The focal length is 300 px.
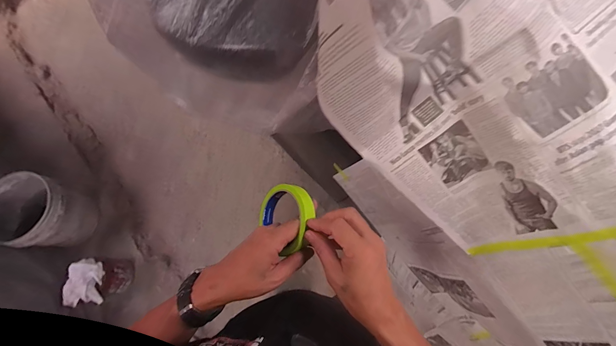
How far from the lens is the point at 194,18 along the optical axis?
416mm

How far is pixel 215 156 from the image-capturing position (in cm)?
154.9

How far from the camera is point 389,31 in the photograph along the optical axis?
35.0cm

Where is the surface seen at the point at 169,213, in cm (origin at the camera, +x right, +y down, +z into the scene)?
(-65.4, 19.0, 143.5)

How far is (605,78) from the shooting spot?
378mm

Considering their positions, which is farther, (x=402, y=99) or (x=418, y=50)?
(x=402, y=99)

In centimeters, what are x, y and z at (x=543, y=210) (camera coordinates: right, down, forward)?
(33.3, 5.3, 42.9)

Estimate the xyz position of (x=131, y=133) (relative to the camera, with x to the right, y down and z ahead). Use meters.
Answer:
(-0.893, -0.199, 1.538)

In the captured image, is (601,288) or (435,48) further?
(601,288)

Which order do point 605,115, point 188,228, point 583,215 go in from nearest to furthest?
point 605,115 < point 583,215 < point 188,228

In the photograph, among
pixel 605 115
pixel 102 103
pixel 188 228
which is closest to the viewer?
pixel 605 115

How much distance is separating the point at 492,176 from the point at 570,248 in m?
0.15

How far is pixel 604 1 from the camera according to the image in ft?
1.25

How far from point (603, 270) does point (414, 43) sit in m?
0.41

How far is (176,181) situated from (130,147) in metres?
0.29

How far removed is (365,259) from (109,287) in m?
1.27

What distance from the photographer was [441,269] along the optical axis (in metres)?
0.64

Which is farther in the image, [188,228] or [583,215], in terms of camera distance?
[188,228]

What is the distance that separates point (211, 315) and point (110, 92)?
5.462ft

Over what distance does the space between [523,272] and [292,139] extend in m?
0.85

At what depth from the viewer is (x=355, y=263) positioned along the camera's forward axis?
31.8cm

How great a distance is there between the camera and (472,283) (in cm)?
58.7

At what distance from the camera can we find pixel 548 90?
0.37 metres
